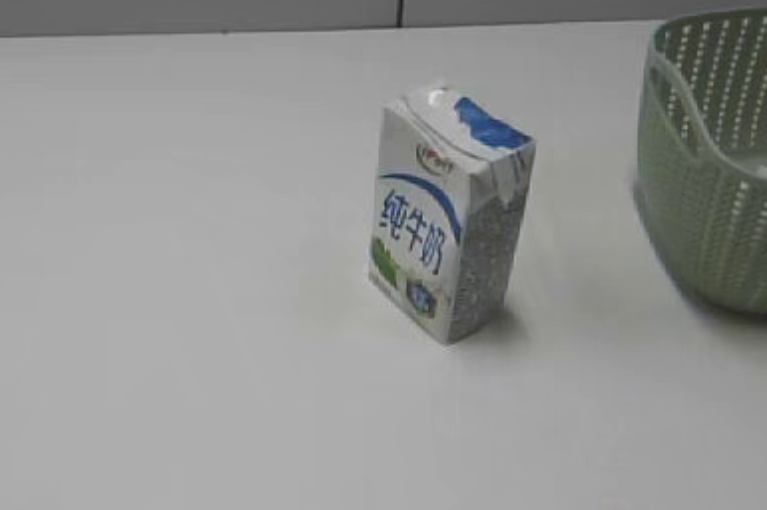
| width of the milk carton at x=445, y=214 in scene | 7.4 centimetres |
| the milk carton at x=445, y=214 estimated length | 11.7 centimetres |
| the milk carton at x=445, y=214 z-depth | 44.5 centimetres |
